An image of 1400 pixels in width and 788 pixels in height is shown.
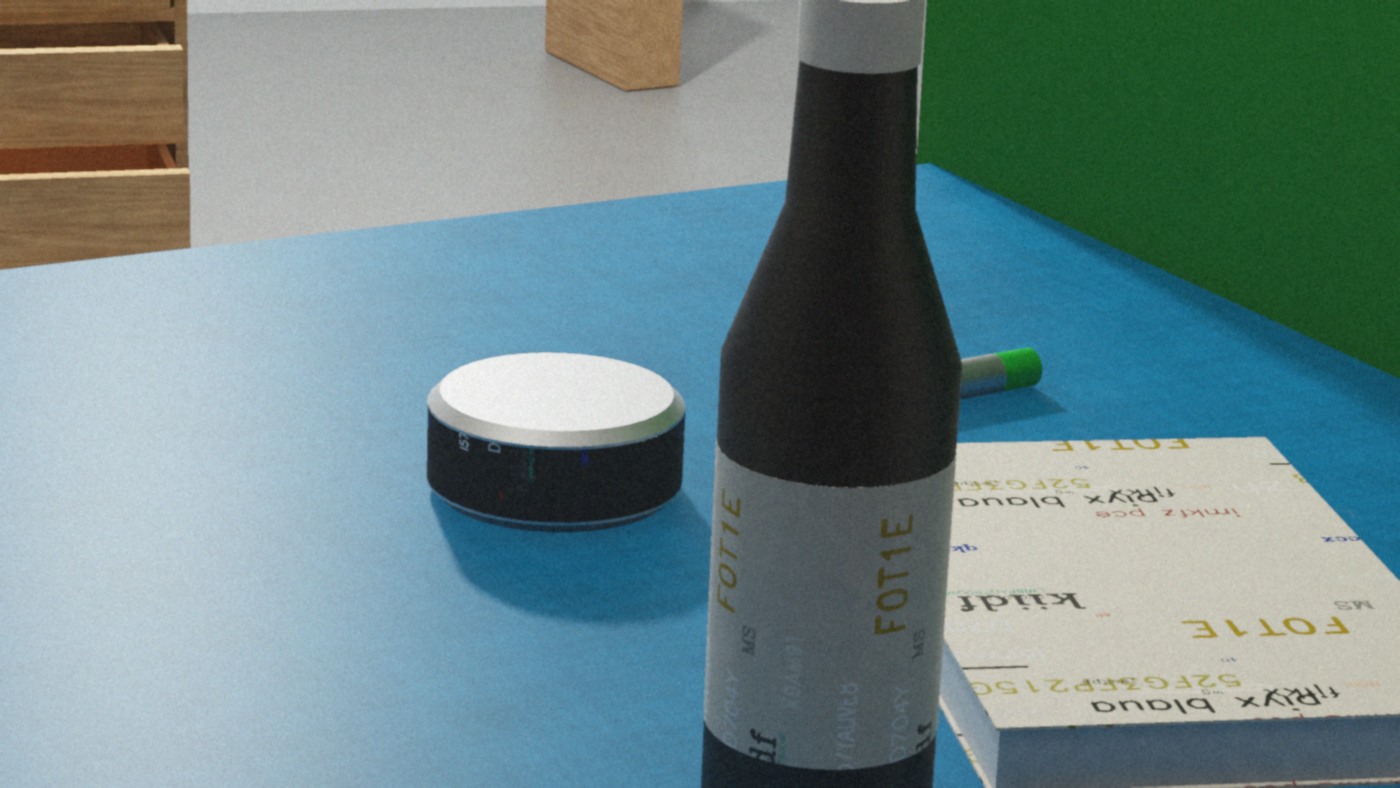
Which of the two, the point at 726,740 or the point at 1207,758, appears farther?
the point at 1207,758

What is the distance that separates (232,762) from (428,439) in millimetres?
212

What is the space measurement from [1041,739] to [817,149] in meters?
0.199

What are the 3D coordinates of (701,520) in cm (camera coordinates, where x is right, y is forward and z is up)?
(0.0, 111.2, -4.1)

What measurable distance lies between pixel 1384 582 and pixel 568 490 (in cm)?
25.7

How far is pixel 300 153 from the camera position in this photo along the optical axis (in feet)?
12.716

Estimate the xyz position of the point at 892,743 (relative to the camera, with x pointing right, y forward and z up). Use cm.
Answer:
(4.8, 84.9, -8.7)

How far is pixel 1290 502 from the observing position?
3.573 feet

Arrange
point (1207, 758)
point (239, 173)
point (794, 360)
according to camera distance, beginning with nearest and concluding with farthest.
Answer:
point (794, 360)
point (1207, 758)
point (239, 173)

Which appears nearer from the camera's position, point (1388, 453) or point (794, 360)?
point (794, 360)

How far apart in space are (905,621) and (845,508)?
0.036 meters

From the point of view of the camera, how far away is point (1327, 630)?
3.250ft

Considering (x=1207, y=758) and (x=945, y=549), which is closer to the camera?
(x=945, y=549)

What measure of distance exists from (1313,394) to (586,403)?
0.302 m

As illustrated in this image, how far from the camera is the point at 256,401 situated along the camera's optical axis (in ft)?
3.946

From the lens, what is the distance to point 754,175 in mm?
3867

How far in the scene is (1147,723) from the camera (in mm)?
925

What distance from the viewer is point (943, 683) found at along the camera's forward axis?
982 millimetres

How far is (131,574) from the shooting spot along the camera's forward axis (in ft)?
3.441

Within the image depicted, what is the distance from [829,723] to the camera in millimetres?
842

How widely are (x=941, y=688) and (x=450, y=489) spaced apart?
0.200 m

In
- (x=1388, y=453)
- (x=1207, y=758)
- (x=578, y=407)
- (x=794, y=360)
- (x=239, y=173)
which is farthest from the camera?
(x=239, y=173)

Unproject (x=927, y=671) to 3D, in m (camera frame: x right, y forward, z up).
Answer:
(0.057, 0.852, -0.070)
